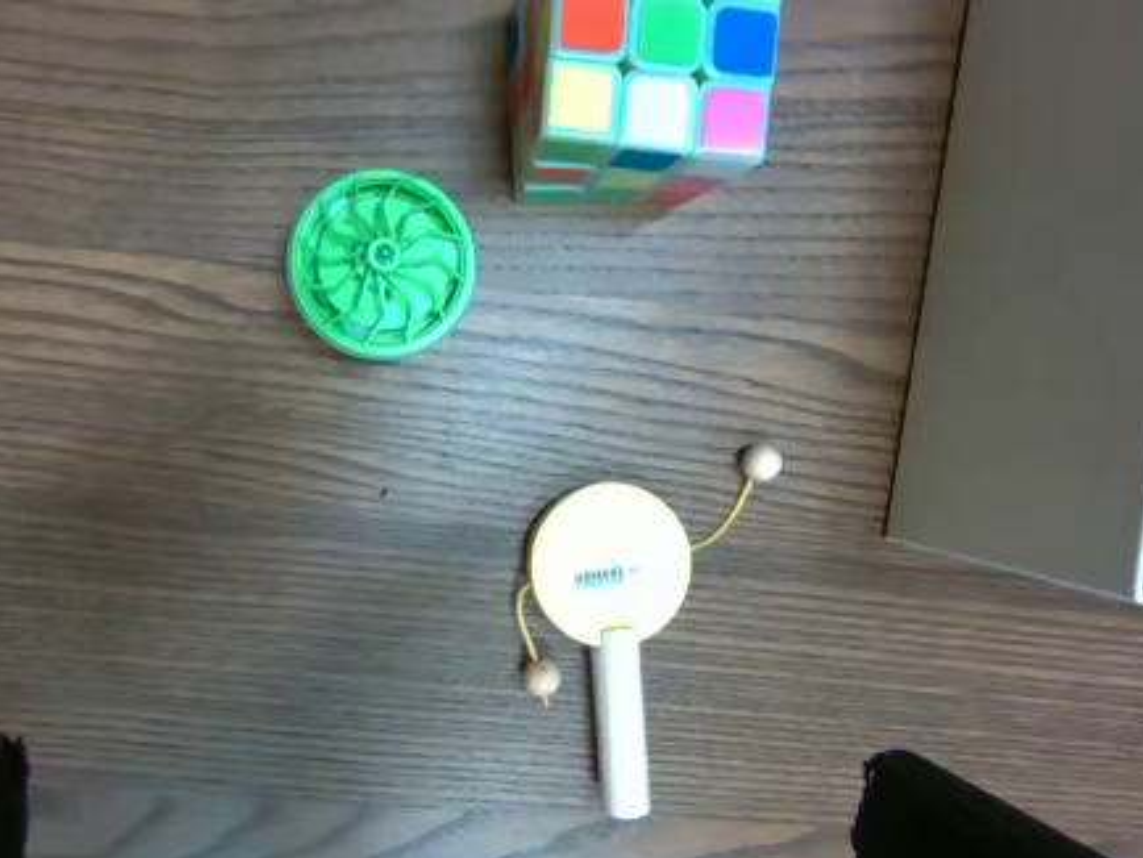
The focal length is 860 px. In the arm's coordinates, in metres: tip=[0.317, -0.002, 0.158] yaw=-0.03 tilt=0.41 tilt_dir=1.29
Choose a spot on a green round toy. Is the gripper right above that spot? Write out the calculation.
Green round toy: at (380, 240)
Where the gripper would land: (383, 551)
Offset right in the picture ≈ -0.003 m
Offset up in the picture ≈ 0.088 m
Picture right, in the arm's axes = (cos(yaw), sin(yaw)) = (cos(-0.03), sin(-0.03)) = (1.000, -0.030)
Picture up, in the arm's axes = (-sin(yaw), cos(yaw)) = (0.030, 1.000)
Move = offset right × picture right + offset up × picture up = -0.003 × (1.000, -0.030) + 0.088 × (0.030, 1.000) = (0.000, 0.088) m
Goal = tip + move = (0.317, -0.002) + (0.000, 0.088) = (0.317, 0.086) m
Distance to move = √(0.000² + 0.088²) = 0.088 m
Lined up (within 0.02 m)? 0.088 ≥ 0.02, so no
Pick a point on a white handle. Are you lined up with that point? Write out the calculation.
White handle: at (620, 722)
Where the gripper would land: (383, 551)
Offset right in the picture ≈ 0.073 m
Offset up in the picture ≈ -0.051 m
Picture right, in the arm's axes = (cos(yaw), sin(yaw)) = (cos(-0.03), sin(-0.03)) = (1.000, -0.030)
Picture up, in the arm's axes = (-sin(yaw), cos(yaw)) = (0.030, 1.000)
Move = offset right × picture right + offset up × picture up = 0.073 × (1.000, -0.030) + (-0.051) × (0.030, 1.000) = (0.071, -0.053) m
Goal = tip + move = (0.317, -0.002) + (0.071, -0.053) = (0.388, -0.055) m
Distance to move = √(0.071² + (-0.053)²) = 0.089 m
Lined up (within 0.02 m)? 0.089 ≥ 0.02, so no
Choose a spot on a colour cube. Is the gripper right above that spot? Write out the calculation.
Colour cube: at (643, 75)
Where the gripper would land: (383, 551)
Offset right in the picture ≈ 0.058 m
Offset up in the picture ≈ 0.123 m
Picture right, in the arm's axes = (cos(yaw), sin(yaw)) = (cos(-0.03), sin(-0.03)) = (1.000, -0.030)
Picture up, in the arm's axes = (-sin(yaw), cos(yaw)) = (0.030, 1.000)
Move = offset right × picture right + offset up × picture up = 0.058 × (1.000, -0.030) + 0.123 × (0.030, 1.000) = (0.062, 0.121) m
Goal = tip + move = (0.317, -0.002) + (0.062, 0.121) = (0.379, 0.119) m
Distance to move = √(0.062² + 0.121²) = 0.136 m
Lined up (within 0.02 m)? 0.136 ≥ 0.02, so no
